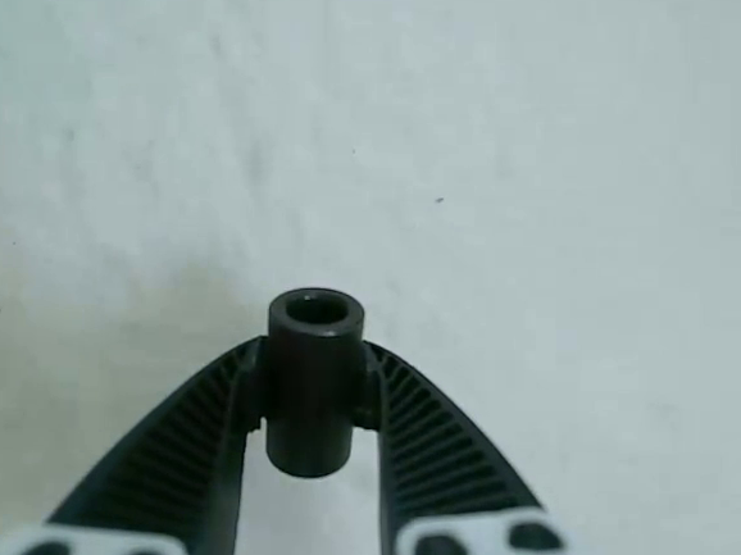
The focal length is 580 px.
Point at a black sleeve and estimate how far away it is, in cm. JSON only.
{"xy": [312, 380], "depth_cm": 11.6}
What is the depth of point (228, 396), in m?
0.11
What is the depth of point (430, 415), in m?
0.10
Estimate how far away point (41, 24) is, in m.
0.16
